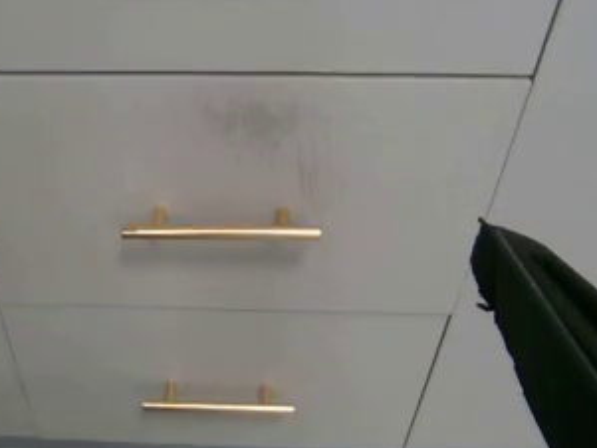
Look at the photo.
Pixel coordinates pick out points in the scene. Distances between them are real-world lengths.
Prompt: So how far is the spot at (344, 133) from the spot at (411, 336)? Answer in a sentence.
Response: A string stretched from the spot at (344, 133) to the spot at (411, 336) would measure 22.0 centimetres.

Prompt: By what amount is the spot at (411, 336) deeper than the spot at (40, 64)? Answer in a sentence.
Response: Relative to the spot at (40, 64), the spot at (411, 336) is further back by 18.7 centimetres.

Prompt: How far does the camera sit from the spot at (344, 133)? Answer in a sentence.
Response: The estimated depth of the spot at (344, 133) from the camera is 46.4 centimetres.

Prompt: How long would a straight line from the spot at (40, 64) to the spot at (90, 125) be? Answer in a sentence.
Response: The spot at (40, 64) and the spot at (90, 125) are 5.3 centimetres apart.

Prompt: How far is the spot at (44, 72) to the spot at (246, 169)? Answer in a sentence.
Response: As the crow flies, the spot at (44, 72) to the spot at (246, 169) is 15.5 centimetres.

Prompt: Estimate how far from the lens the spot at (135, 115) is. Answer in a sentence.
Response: In this image, the depth of the spot at (135, 115) is roughly 43.9 centimetres.

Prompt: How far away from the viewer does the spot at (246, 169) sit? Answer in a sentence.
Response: Seen from the camera, the spot at (246, 169) lies at a depth of 47.4 centimetres.

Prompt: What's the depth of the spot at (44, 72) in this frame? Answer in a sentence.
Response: The range from the camera to the spot at (44, 72) is 41.5 centimetres.

